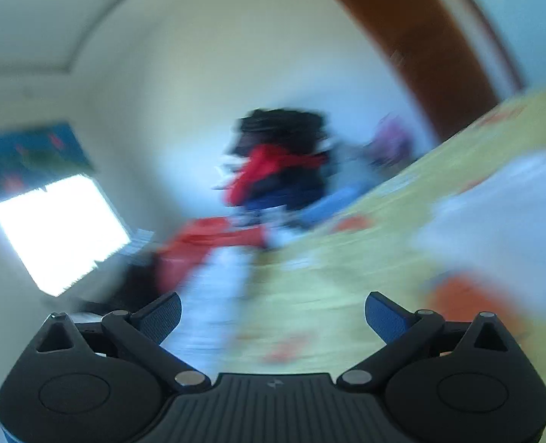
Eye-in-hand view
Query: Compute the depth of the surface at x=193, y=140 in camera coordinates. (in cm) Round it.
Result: About 245cm
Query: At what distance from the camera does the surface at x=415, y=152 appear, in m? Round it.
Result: About 2.12m
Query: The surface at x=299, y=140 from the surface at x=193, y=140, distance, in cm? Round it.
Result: About 107cm
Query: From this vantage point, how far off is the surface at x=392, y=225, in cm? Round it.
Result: About 50cm
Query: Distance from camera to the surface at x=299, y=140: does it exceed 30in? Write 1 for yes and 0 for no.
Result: 1
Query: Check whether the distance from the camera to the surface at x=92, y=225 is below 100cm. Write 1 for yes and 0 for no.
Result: 0
